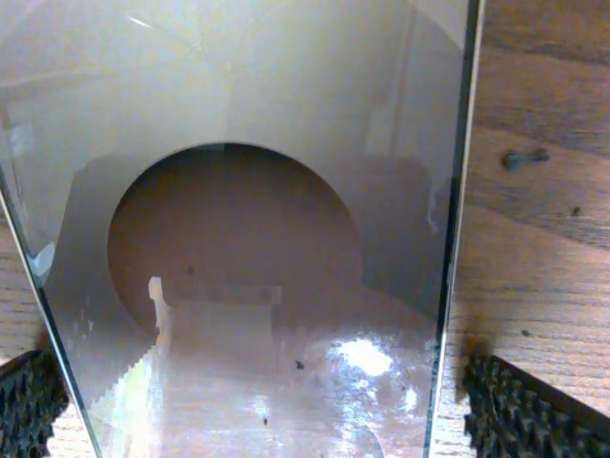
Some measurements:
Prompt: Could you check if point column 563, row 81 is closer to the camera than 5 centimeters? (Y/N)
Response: N.

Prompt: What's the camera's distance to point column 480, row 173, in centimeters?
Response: The camera is 8.1 centimeters from point column 480, row 173.

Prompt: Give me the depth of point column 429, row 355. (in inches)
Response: I'd estimate 3.8 inches.

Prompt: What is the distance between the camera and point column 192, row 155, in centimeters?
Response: Point column 192, row 155 sits about 7.6 centimeters away.

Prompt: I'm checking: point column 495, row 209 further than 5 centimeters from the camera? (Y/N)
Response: Y.

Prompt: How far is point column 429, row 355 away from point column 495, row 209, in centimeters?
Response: It comes to 3.6 centimeters.

